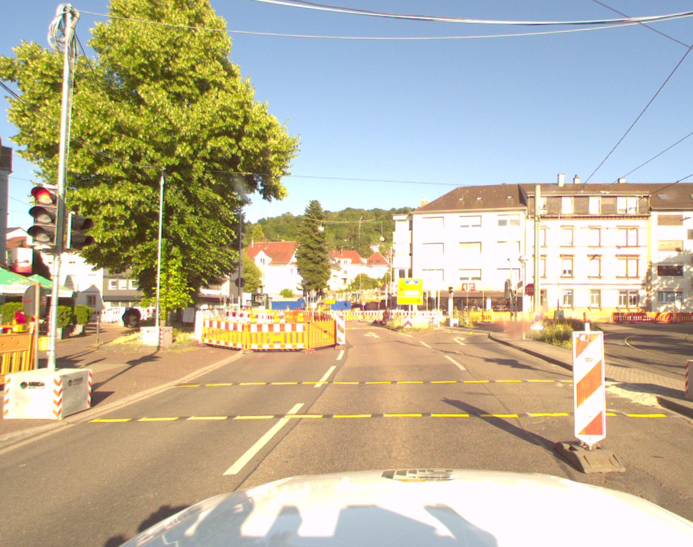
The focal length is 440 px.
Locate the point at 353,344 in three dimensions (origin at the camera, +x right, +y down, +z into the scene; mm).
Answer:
(401, 2973, 18261)

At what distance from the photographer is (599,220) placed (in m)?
44.0

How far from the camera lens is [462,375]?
9.44 meters

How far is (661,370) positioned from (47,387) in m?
12.7

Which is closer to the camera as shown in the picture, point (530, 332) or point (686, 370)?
point (686, 370)

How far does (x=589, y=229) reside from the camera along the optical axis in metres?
44.1

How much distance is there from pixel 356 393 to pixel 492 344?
11102 millimetres

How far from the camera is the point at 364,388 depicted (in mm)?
8179

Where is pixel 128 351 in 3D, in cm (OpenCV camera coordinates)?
(-681, 253, 1505)

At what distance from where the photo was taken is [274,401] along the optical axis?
732 cm

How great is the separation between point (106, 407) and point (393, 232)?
45.5 metres

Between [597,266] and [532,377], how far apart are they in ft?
138

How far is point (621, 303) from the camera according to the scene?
141 feet

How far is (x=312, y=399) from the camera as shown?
733 cm

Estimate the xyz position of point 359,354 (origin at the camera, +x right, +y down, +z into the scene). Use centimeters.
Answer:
(52, 262, 1401)

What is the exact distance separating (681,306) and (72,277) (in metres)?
79.5

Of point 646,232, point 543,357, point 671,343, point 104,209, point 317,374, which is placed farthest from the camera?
point 646,232

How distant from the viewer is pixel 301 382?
910cm

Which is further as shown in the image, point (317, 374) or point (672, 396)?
point (317, 374)

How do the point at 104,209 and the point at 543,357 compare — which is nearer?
the point at 543,357

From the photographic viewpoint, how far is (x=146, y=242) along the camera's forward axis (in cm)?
1722

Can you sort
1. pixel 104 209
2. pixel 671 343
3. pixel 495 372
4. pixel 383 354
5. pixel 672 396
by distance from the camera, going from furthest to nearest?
pixel 671 343, pixel 104 209, pixel 383 354, pixel 495 372, pixel 672 396

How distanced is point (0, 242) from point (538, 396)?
40494 millimetres
